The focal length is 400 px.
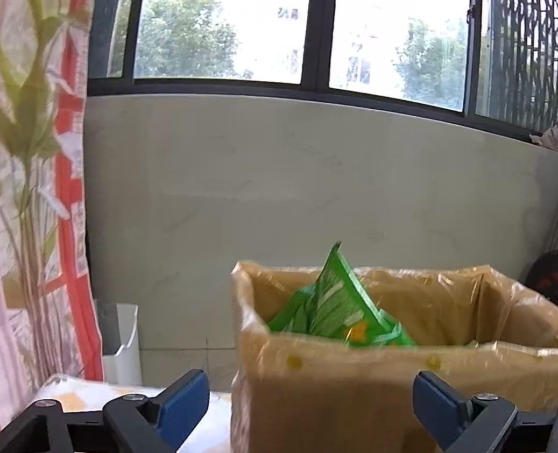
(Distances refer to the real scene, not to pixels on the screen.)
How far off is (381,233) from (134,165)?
98.1 cm

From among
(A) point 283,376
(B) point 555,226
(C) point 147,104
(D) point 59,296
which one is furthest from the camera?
(B) point 555,226

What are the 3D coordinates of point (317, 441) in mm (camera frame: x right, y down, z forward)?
(24, 141, 236)

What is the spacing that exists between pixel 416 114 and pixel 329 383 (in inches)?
62.80

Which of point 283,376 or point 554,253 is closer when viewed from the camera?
point 283,376

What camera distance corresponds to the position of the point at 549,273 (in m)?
1.517

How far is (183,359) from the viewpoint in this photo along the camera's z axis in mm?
1531

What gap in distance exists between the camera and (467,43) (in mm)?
1613

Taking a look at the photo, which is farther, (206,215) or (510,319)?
(206,215)

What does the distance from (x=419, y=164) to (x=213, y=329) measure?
1.055 meters

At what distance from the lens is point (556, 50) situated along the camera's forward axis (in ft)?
5.766

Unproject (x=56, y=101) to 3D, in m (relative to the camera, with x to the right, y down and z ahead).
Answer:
(-0.368, -0.218, 0.574)

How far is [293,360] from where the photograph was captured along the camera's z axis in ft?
0.756

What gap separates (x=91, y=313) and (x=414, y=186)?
50.58 inches

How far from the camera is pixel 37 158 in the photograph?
1.762 feet

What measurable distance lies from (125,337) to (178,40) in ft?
3.628

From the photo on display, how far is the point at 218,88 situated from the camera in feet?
4.821

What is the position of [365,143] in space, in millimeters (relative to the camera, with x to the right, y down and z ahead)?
(323, -321, 1497)

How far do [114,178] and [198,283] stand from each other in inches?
19.78

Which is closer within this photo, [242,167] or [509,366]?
[509,366]

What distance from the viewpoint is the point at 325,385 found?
227 mm

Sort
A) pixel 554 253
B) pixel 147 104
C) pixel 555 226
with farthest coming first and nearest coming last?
pixel 555 226 > pixel 554 253 > pixel 147 104

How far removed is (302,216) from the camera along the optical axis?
151.0 centimetres
